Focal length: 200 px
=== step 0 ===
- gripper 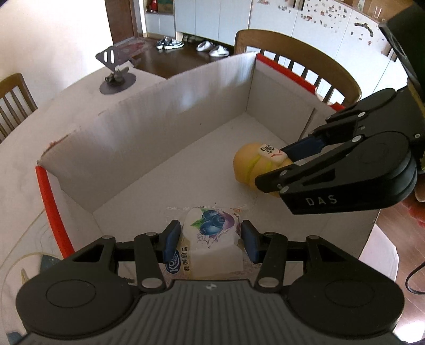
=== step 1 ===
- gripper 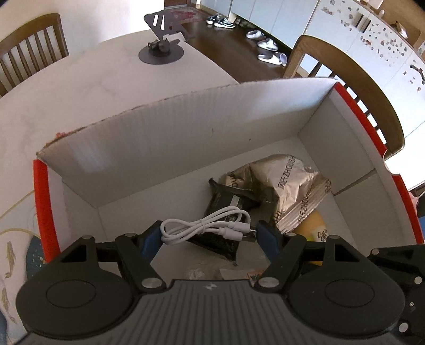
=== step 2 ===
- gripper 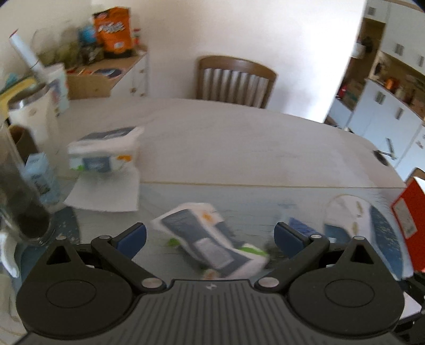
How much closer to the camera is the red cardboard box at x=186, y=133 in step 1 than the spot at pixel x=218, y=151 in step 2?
226 mm
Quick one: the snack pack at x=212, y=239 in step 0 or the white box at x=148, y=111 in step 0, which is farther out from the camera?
the white box
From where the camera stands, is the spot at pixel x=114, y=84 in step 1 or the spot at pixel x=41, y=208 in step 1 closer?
the spot at pixel x=41, y=208 in step 1
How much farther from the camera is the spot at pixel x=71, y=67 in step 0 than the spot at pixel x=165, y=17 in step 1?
524 mm
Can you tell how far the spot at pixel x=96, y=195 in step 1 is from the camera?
160 mm
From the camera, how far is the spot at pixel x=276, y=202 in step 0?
226 mm
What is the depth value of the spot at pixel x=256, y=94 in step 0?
265 mm
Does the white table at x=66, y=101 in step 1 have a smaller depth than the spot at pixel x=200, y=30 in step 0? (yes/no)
yes
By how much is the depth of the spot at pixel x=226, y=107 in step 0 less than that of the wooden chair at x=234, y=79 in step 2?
801 mm
